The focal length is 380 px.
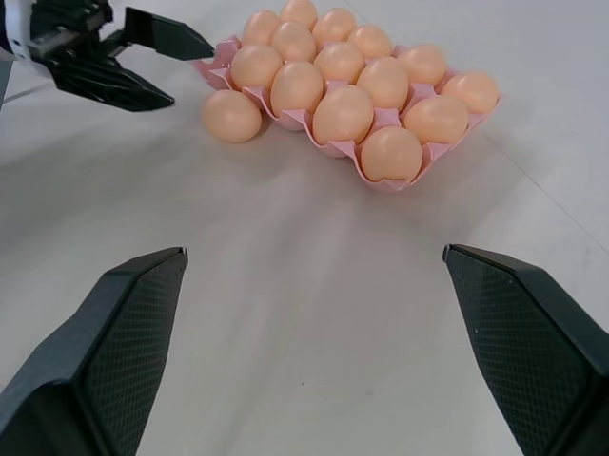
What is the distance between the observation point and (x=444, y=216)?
0.815ft

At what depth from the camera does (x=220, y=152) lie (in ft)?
0.98

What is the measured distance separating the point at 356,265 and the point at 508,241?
99mm

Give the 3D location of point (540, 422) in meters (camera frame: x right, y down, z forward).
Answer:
(0.042, 0.034, 0.065)

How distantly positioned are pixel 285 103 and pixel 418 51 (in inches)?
4.29

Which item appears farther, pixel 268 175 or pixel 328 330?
pixel 268 175

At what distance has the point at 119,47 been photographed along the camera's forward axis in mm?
267

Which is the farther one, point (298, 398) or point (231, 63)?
point (231, 63)

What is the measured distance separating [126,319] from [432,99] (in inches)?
9.57

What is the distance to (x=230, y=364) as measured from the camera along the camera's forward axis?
194 millimetres

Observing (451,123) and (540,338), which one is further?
(451,123)

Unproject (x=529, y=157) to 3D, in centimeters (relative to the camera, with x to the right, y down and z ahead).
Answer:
(17.4, -5.4, 28.0)

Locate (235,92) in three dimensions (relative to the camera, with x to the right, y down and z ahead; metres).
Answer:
(-0.047, -0.100, 0.275)

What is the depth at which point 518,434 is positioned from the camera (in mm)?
71

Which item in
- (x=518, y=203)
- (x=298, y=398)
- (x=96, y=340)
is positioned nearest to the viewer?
(x=96, y=340)

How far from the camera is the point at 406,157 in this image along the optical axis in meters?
0.23

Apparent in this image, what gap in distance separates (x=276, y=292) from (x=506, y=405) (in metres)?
0.15

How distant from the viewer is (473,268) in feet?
0.29

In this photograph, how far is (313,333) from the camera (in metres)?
0.20

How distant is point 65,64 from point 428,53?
0.25 metres

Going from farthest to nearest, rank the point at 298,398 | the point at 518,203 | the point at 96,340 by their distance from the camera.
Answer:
the point at 518,203, the point at 298,398, the point at 96,340

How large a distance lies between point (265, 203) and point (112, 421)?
8.17 inches

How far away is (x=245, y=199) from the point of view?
0.877 feet
